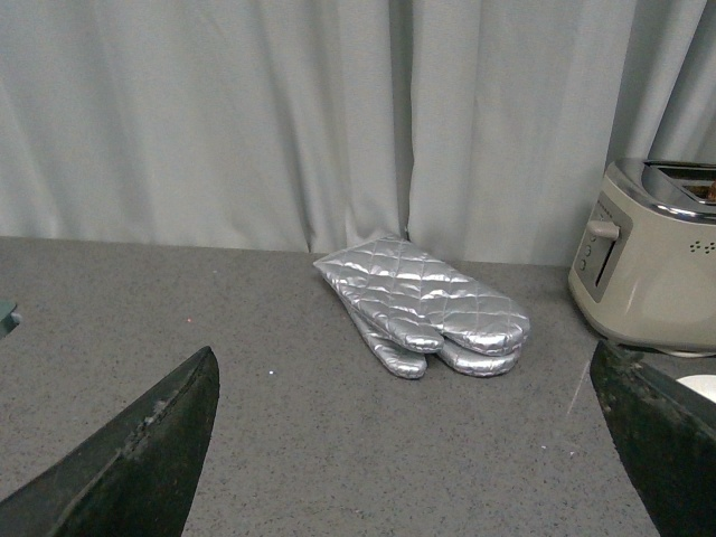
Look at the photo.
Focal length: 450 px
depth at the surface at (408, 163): 627 millimetres.
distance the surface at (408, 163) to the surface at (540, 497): 435 millimetres.
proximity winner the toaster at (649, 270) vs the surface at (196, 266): The toaster at (649, 270).
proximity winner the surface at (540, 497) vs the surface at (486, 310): The surface at (540, 497).
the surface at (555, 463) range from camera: 401 millimetres.
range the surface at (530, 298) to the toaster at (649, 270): 167 millimetres.
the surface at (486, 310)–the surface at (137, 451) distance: 490 millimetres.
